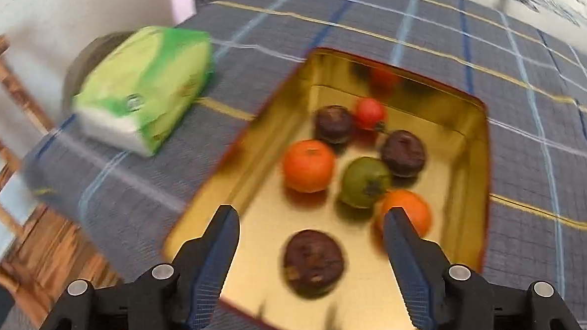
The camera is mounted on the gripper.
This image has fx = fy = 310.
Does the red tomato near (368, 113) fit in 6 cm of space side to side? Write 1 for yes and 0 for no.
1
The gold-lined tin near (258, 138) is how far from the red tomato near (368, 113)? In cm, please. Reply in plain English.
distance from the red tomato near (368, 113) to the gold-lined tin near (258, 138) is roughly 9.8 cm
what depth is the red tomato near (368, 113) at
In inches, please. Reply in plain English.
The depth of the red tomato near (368, 113) is 10.4 in.
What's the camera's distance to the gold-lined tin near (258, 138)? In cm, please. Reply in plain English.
In this image, the depth of the gold-lined tin near (258, 138) is roughly 23.6 cm.
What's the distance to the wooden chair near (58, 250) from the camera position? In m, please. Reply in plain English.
The wooden chair near (58, 250) is at a depth of 0.445 m.
